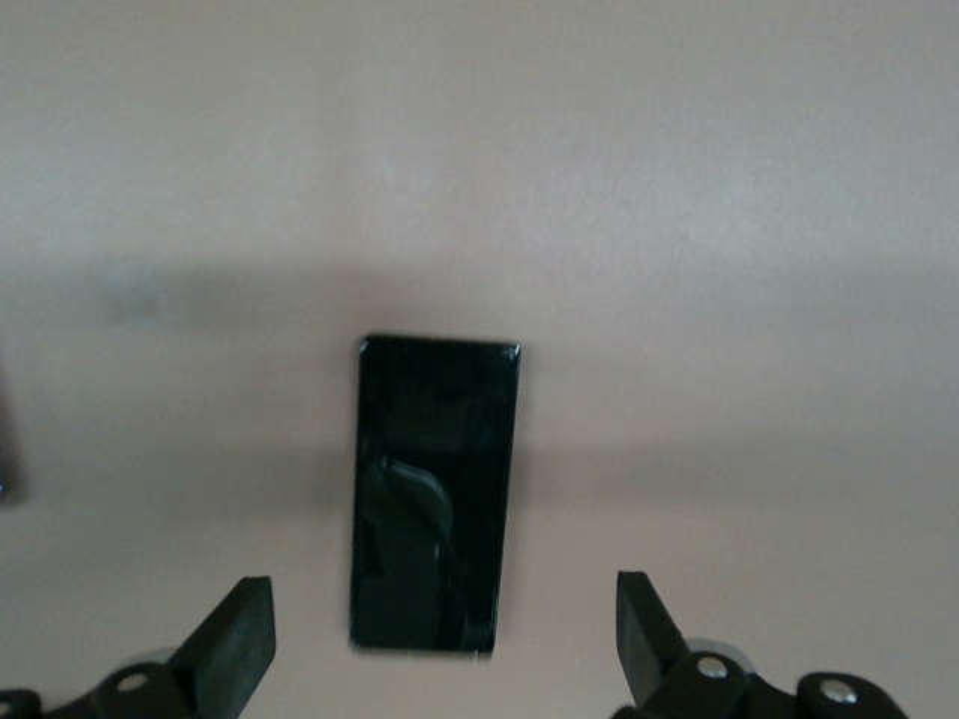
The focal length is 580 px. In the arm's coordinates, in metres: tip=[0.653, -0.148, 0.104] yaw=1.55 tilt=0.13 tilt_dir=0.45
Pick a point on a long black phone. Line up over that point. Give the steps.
Long black phone: at (433, 493)
Where the gripper would land: (447, 454)
Offset right in the image ≈ -0.007 m
Offset up in the image ≈ -0.018 m
Image right, in the arm's axes = (cos(yaw), sin(yaw)) = (cos(1.55), sin(1.55)) = (0.021, 1.000)
Image up, in the arm's axes = (-sin(yaw), cos(yaw)) = (-1.000, 0.021)
Move = offset right × image right + offset up × image up = -0.007 × (0.021, 1.000) + (-0.018) × (-1.000, 0.021) = (0.018, -0.007) m
Target = tip + move = (0.653, -0.148) + (0.018, -0.007) = (0.671, -0.155) m
Distance to move = √(0.018² + (-0.007)²) = 0.019 m
Lined up already (within 0.02 m)? 0.019 < 0.02, so yes
